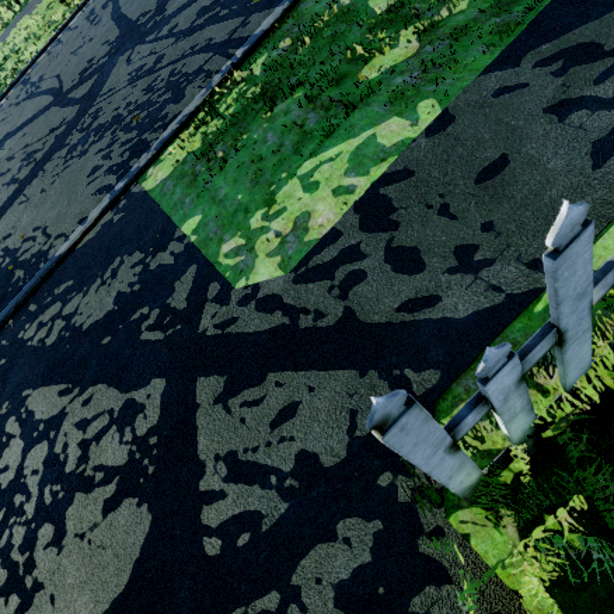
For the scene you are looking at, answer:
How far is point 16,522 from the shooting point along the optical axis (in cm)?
294

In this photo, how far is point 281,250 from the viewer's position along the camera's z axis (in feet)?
9.69

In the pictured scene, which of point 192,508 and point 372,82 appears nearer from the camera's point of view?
point 192,508

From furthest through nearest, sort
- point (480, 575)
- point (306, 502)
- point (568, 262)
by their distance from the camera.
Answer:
point (306, 502), point (480, 575), point (568, 262)

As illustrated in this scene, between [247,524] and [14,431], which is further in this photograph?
[14,431]

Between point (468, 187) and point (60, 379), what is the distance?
3.25m

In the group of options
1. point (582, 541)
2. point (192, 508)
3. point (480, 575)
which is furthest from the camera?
point (192, 508)

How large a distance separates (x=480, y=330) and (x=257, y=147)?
252 centimetres

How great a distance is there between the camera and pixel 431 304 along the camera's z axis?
218 cm

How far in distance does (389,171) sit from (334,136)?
0.69 metres

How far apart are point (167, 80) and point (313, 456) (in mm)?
5106

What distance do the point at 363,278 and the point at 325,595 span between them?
154cm

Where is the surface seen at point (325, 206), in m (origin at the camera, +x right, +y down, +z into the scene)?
(0.12, -0.62, 2.94)

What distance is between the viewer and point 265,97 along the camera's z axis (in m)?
4.14

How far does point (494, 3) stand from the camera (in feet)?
10.3

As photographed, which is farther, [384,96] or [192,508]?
[384,96]

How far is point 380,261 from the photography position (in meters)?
2.47

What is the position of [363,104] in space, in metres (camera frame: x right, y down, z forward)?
(0.40, -1.39, 3.29)

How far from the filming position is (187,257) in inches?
137

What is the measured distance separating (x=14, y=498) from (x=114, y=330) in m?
1.37

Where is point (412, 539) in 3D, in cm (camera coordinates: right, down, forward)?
(42, 92, 168)

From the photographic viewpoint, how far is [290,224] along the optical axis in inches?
119

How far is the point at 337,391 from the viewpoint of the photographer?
7.21 ft
